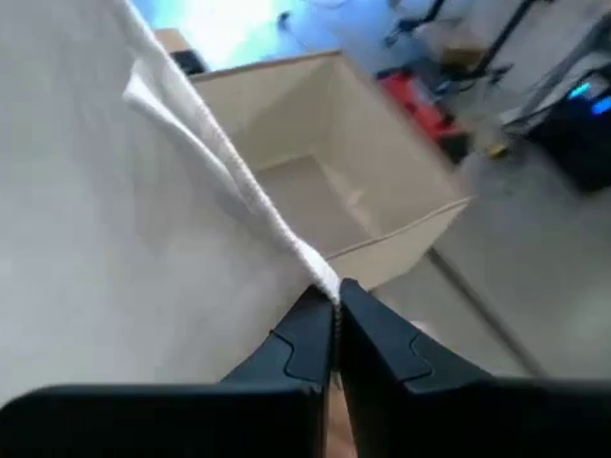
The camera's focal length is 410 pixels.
Comparing the surface at (533, 403) and the surface at (480, 162), the more distant object is the surface at (480, 162).
The real-world distance between the surface at (551, 354) and the surface at (559, 174) is approximately 4 feet.
The surface at (559, 174) lies at roughly 8 feet from the camera.
Straight-line distance, the surface at (533, 403) to the surface at (544, 277): 7 feet.
Seen from the camera, the surface at (551, 354) lies at a depth of 6 feet.
The distance between the lens and the surface at (553, 134) is 8 feet.
